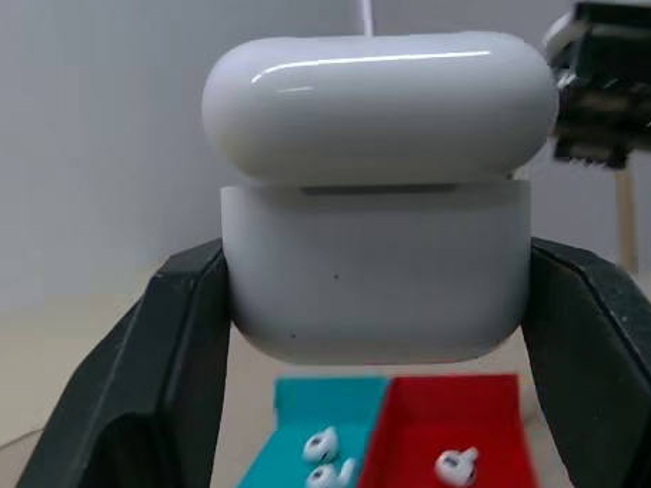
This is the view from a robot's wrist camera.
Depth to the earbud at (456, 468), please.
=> 26.2 cm
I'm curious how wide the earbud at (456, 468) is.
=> 1.8 cm
